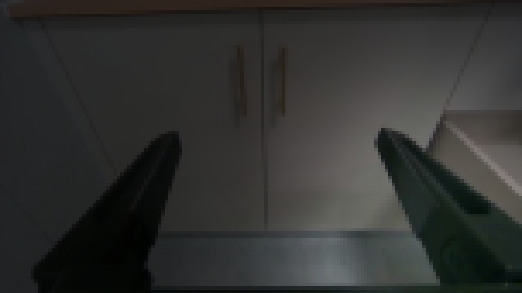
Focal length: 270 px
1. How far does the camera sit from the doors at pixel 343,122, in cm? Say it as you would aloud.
sixty centimetres
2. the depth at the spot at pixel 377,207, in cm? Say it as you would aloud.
seventy-nine centimetres
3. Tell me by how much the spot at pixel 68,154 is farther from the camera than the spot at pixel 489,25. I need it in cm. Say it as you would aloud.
eleven centimetres
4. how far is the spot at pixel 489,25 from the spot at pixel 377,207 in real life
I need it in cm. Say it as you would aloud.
fifty-one centimetres
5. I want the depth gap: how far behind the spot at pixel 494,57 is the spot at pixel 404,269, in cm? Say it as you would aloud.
thirty-two centimetres
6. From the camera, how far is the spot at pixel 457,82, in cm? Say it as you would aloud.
fifty-four centimetres
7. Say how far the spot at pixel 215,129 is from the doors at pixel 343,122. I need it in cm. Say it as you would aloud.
twenty-nine centimetres
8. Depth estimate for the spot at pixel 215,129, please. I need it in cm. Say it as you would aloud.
sixty-one centimetres
